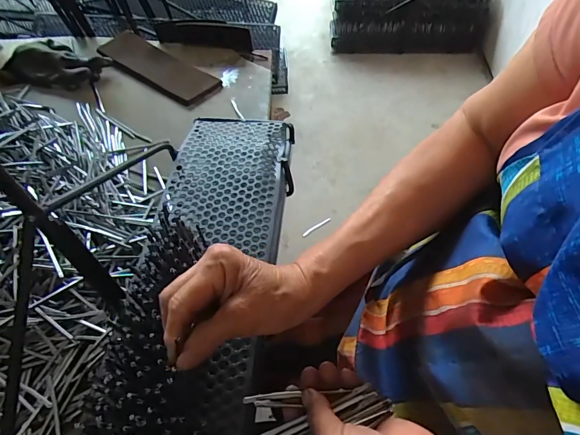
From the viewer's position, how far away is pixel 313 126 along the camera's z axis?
144.8 cm

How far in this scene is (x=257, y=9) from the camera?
113.2 centimetres

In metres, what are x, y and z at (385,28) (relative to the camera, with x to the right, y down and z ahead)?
(0.380, -0.750, 1.568)

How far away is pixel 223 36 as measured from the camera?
0.782m

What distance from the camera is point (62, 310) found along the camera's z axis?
45.7 centimetres

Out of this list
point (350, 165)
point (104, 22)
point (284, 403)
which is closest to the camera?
point (284, 403)

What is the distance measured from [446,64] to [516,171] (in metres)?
1.522

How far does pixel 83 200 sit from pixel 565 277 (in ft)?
1.849

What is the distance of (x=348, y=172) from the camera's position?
1303mm

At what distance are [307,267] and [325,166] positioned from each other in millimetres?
1045

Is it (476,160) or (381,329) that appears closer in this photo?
(476,160)

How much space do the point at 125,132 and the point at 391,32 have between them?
4.215 ft

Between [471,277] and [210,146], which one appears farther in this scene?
[210,146]

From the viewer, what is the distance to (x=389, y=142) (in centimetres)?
138.7

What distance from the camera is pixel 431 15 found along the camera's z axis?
1.541 meters

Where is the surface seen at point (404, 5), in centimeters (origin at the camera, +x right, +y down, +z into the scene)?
(43.9, -80.7, 150.5)

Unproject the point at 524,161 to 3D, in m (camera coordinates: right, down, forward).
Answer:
(0.144, -0.034, 0.241)

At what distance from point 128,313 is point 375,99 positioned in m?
1.364

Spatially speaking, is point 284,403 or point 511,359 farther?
point 284,403

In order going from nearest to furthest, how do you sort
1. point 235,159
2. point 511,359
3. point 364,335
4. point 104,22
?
point 511,359
point 364,335
point 235,159
point 104,22

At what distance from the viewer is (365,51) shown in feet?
5.383

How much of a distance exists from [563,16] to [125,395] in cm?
40.6

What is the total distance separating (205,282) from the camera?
11.10 inches
